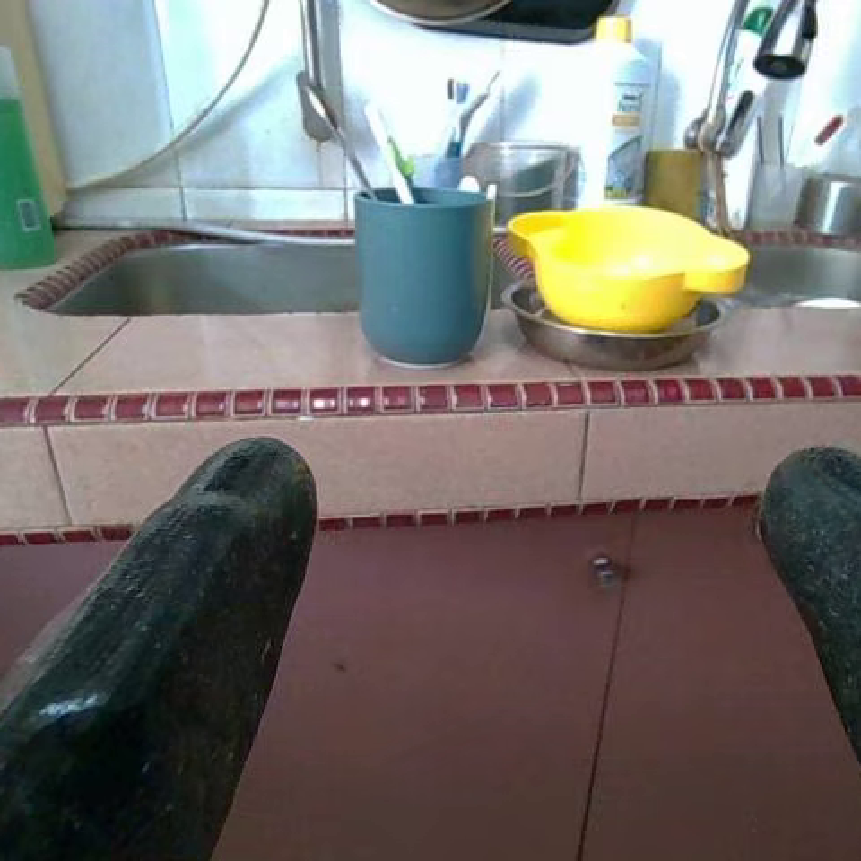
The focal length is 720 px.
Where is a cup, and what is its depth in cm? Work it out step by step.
Position in the image: (426, 275)
Edge pixels: (357, 275), (492, 275)
Apparent span = 492 - 357 = 135 px
Real span: about 7.6 cm
Depth = focal length * real span / apparent span = 720 * 7.6 / 135 = 40.5 cm
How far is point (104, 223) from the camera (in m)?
0.782
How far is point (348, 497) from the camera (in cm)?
40.6
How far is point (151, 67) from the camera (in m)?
0.783
